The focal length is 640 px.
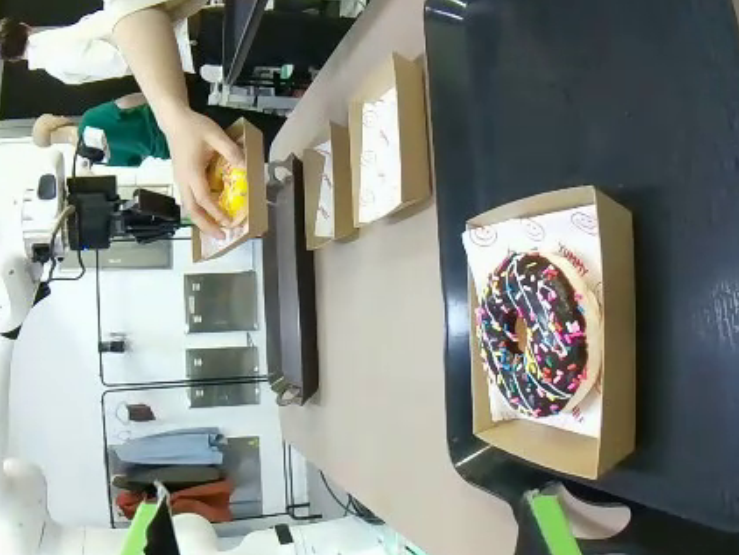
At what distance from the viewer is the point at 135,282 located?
4.03 meters

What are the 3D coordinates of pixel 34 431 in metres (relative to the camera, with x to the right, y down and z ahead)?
(-2.220, 0.987, 3.715)

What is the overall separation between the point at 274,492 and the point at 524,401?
4.13 meters

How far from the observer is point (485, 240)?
392mm

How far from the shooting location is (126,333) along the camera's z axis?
156.74 inches

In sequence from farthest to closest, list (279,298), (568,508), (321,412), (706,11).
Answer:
(279,298) > (321,412) > (568,508) > (706,11)

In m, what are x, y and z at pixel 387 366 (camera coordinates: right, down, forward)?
(0.019, 0.093, 0.658)

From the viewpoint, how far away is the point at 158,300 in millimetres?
4070

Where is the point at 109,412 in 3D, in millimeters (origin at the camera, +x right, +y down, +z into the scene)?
(-1714, 870, 3883)

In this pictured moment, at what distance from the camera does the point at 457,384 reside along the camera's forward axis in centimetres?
45.5

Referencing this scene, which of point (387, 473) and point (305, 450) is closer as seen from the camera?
point (387, 473)

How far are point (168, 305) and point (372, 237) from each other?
3.66 metres

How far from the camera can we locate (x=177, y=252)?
13.584 ft

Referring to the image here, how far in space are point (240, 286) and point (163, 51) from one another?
360.9cm

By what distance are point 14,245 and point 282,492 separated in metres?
3.83

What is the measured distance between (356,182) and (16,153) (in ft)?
13.51

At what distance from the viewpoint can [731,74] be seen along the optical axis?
24.2 cm

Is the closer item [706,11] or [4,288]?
[706,11]

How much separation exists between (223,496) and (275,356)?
3.08 metres

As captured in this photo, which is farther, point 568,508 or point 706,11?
point 568,508

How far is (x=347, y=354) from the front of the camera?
0.78m

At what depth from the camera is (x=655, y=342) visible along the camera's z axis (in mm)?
293

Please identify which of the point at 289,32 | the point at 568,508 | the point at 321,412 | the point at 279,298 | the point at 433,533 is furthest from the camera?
the point at 289,32
